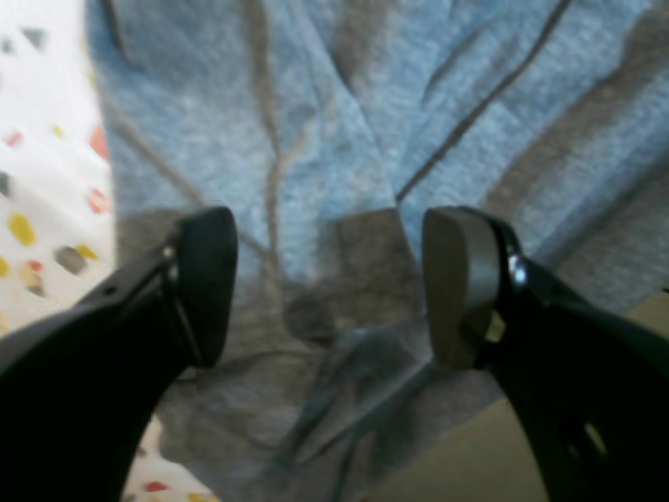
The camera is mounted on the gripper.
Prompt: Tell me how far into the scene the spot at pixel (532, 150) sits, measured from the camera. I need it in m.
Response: 0.134

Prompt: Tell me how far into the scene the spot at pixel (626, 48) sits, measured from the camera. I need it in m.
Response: 0.123

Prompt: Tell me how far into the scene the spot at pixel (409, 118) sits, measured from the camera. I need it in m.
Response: 0.138

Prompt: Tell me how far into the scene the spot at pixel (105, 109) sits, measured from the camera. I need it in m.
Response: 0.143

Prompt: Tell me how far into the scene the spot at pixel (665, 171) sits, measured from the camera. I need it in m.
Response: 0.128

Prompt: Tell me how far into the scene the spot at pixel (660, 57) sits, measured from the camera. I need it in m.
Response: 0.119

